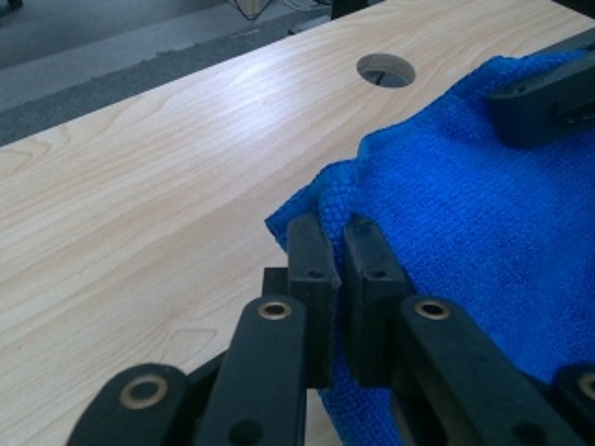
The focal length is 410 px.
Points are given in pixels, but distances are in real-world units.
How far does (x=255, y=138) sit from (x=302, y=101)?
5.4cm

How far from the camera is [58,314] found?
0.193m

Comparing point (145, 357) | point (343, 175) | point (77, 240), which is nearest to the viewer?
point (343, 175)

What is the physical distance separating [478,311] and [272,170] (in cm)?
17.0

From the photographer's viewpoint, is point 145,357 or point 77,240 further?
point 77,240

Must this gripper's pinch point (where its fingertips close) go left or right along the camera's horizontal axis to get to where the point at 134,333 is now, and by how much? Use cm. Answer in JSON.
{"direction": "left", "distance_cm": 8.5}

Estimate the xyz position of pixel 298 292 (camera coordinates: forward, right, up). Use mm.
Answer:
(78, 0, -14)

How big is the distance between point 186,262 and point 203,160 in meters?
0.077

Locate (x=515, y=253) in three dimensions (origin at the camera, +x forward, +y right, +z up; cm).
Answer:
(12.2, 6.6, -0.9)

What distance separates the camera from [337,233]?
9.9 cm

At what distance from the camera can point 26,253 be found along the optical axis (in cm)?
21.2

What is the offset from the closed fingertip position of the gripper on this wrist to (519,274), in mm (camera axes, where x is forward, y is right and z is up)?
(10, 60, -8)

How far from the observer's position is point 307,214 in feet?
0.364

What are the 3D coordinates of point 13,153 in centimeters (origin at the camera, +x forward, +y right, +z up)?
(25.2, -18.2, 4.5)

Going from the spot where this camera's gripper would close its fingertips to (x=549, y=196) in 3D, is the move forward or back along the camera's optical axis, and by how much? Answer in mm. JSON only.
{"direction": "forward", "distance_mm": 20}

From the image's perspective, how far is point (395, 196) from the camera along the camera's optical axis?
4.55 inches

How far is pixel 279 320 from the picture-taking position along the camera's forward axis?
69 millimetres

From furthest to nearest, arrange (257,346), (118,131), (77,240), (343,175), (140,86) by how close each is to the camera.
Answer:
(140,86), (118,131), (77,240), (343,175), (257,346)

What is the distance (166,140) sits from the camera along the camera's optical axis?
0.269 m

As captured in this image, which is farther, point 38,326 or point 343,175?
point 38,326

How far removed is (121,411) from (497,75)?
125 millimetres

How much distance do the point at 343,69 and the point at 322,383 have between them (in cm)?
29.9

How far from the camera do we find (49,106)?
1131mm

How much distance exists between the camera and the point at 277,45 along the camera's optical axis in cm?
34.6

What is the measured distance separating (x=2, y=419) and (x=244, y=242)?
13.3cm

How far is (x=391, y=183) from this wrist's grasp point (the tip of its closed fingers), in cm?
2.8

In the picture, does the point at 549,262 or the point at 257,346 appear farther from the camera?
the point at 549,262
